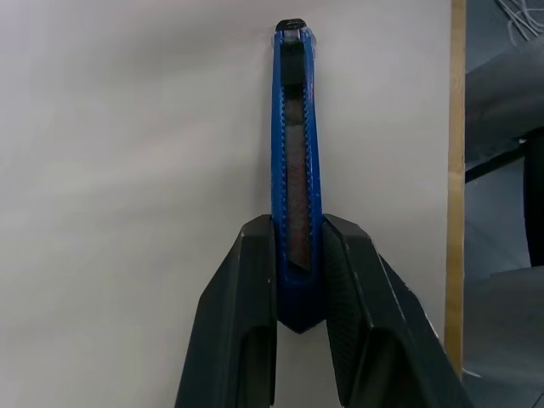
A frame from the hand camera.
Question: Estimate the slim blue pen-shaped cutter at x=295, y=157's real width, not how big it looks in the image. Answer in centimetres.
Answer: A grasp on the slim blue pen-shaped cutter at x=295, y=157 requires a jaw opening of about 1.3cm.

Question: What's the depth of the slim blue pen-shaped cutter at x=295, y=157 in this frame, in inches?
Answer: The slim blue pen-shaped cutter at x=295, y=157 lies at roughly 4.0in from the camera.

